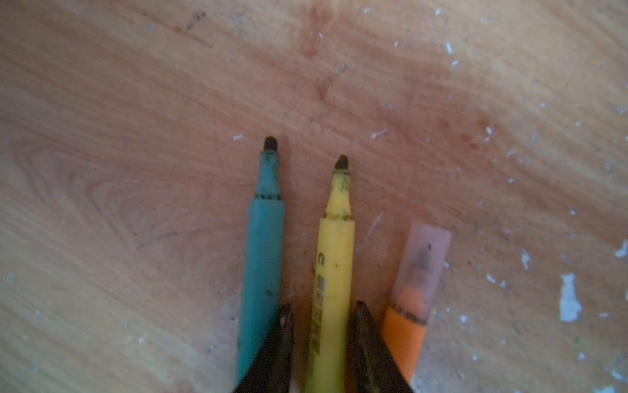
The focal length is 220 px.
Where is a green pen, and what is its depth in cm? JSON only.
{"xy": [263, 254], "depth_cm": 8.9}
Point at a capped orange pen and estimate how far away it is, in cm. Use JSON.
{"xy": [406, 340], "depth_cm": 8.9}
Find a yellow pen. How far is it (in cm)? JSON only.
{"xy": [334, 245], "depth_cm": 8.8}
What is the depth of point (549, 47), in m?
0.107
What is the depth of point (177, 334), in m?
0.098
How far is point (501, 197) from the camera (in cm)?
10.2
